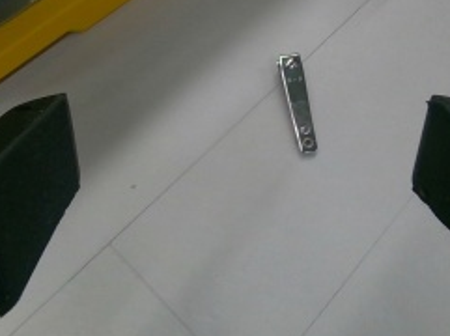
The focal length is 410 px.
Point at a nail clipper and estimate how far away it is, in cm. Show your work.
Position in the image: (297, 101)
Opposite edges: (288, 54), (307, 153)
Apparent span = √((307 − 288)² + (153 − 54)²) = 101 px
Real span ≈ 5.6 cm
Distance from the camera = focal length × real span / apparent span = 410 × 5.6 / 101 = 22.7 cm
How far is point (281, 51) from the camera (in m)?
0.24
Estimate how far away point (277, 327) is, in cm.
17.8
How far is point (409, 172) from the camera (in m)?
0.21
